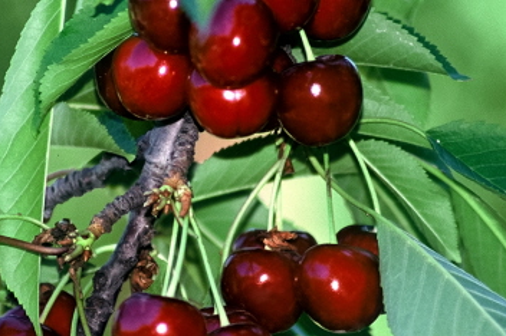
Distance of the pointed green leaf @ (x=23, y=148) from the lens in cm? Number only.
37.3
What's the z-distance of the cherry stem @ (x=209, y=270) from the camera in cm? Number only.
36.7
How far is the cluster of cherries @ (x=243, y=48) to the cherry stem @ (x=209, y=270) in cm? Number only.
6.7
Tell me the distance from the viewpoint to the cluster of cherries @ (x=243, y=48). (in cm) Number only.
33.5
